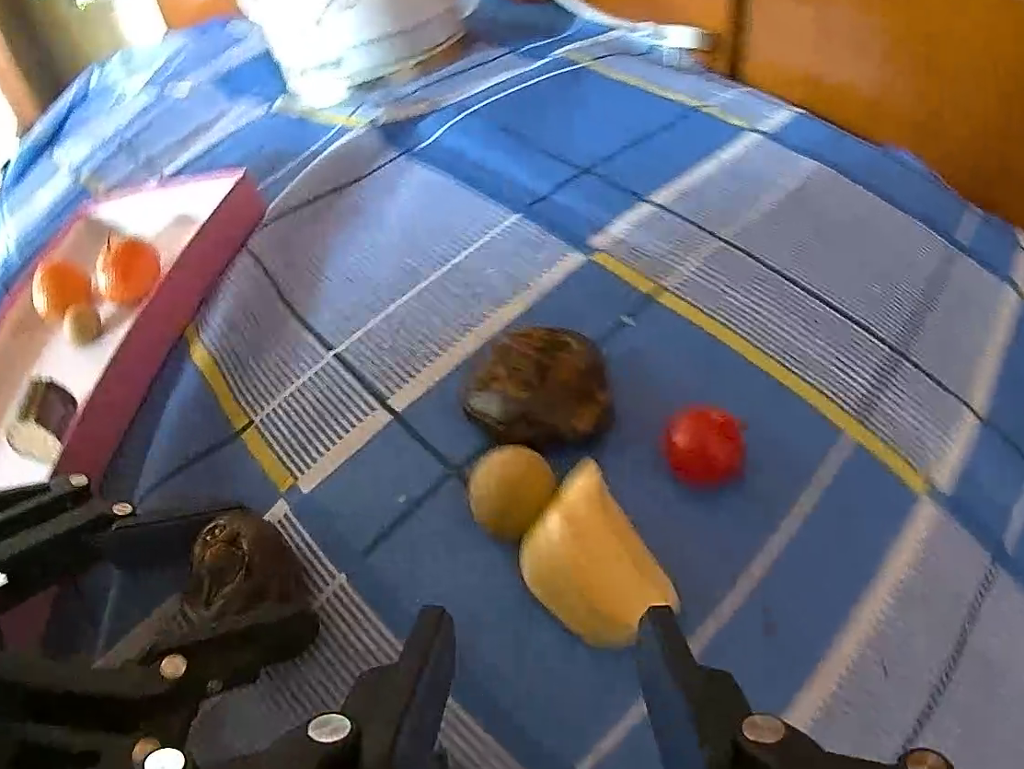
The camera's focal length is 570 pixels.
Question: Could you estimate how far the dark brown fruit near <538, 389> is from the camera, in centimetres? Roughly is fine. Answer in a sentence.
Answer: The camera is separated from the dark brown fruit near <538, 389> by 18 cm.

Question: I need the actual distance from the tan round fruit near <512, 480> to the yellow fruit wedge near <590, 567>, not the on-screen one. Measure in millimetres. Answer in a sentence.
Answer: The yellow fruit wedge near <590, 567> lies at a distance from the tan round fruit near <512, 480> of about 36 mm.

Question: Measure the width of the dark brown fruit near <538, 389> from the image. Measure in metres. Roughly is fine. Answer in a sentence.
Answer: The dark brown fruit near <538, 389> measures 0.05 m across.

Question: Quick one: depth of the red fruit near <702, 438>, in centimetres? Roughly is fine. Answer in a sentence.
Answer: The distance between the lens and the red fruit near <702, 438> is 17 cm.

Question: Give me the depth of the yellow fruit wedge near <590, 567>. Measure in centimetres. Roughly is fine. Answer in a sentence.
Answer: The z-distance from the camera to the yellow fruit wedge near <590, 567> is 15 cm.

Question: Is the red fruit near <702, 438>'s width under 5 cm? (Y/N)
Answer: Y.

